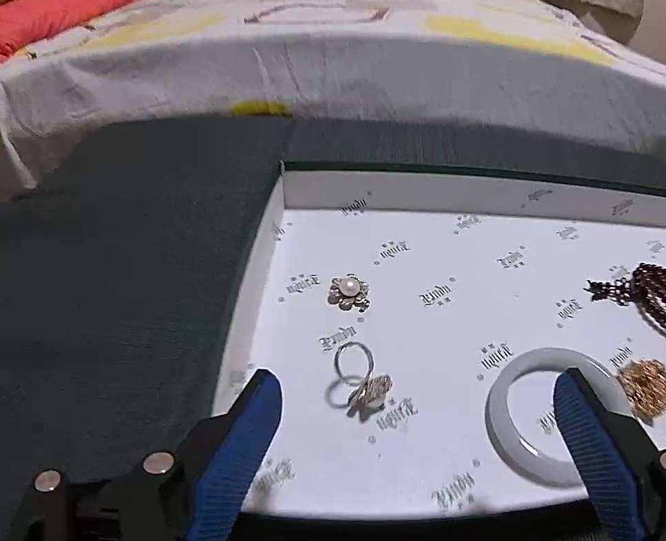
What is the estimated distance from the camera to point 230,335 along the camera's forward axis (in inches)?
7.04

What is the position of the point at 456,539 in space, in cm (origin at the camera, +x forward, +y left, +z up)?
(13.3, -4.1, -10.2)

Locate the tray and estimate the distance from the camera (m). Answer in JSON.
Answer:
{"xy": [490, 187], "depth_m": 0.267}

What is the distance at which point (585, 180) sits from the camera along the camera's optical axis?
0.850 ft

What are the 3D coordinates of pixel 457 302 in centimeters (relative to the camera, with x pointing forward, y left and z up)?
(22.1, -6.6, -1.7)

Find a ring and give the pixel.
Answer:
[358, 378]

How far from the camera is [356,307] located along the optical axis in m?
0.22

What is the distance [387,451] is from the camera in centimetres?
16.3

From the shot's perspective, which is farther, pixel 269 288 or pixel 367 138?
pixel 367 138

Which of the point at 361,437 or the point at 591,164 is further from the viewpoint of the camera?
the point at 591,164

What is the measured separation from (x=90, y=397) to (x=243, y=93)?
0.41 m

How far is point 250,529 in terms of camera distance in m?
0.14

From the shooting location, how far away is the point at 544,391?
176 mm

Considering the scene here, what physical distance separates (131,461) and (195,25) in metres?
0.63

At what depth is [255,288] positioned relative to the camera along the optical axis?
0.22 m

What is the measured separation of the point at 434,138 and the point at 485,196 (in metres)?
0.17

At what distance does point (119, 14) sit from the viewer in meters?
0.86

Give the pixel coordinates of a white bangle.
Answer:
(542, 413)

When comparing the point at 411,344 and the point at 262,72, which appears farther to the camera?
the point at 262,72

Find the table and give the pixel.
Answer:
(38,316)

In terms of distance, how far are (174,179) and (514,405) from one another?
1.008 ft

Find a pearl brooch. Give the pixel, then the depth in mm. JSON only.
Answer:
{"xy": [348, 290], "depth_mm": 224}
